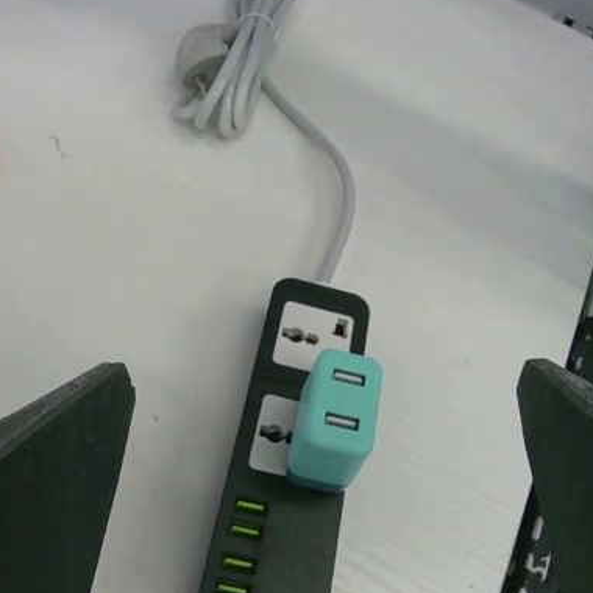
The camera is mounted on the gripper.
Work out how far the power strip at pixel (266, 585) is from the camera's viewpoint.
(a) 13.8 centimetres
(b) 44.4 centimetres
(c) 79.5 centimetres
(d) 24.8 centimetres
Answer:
d
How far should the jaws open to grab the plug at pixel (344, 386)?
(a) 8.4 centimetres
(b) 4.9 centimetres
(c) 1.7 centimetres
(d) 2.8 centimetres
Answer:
d
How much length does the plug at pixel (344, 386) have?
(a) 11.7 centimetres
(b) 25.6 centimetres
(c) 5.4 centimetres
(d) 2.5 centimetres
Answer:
c
